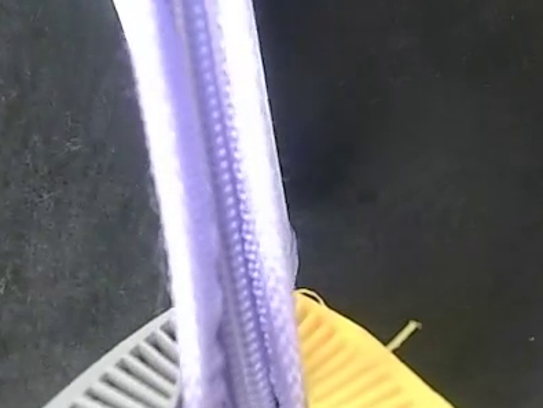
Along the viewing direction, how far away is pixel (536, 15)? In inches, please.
8.7

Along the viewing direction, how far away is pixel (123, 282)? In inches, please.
9.8

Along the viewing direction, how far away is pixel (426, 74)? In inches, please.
8.9

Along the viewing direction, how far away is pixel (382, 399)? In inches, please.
3.9

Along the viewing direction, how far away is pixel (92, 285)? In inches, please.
9.8

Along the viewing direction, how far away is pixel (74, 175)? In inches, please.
9.3

